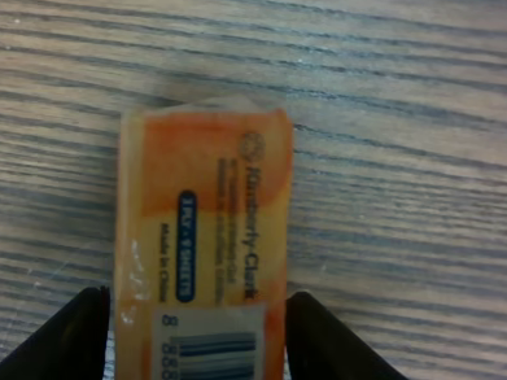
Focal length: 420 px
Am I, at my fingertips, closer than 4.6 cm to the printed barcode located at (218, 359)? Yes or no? Yes.
